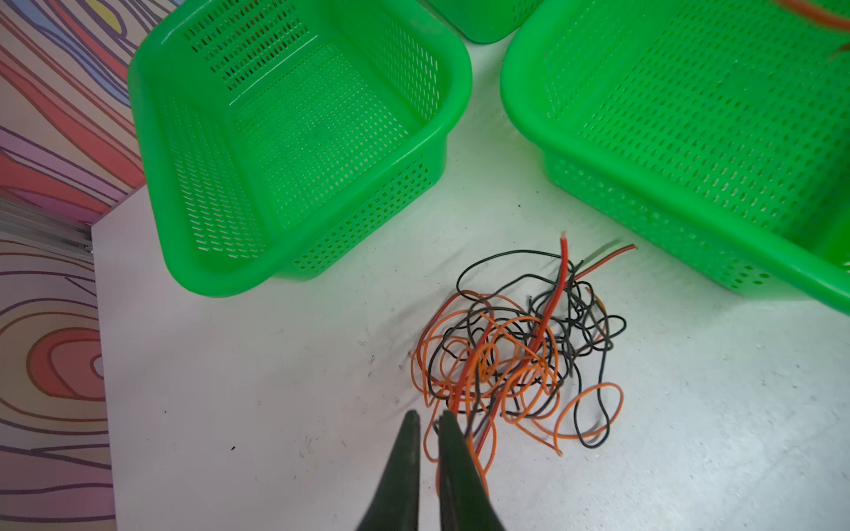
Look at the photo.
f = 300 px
**Question:** Determine whether the green perforated plastic basket at pixel x=485, y=21 is within 0.1 metres of the end-effector fingertips.
**Answer:** Nope

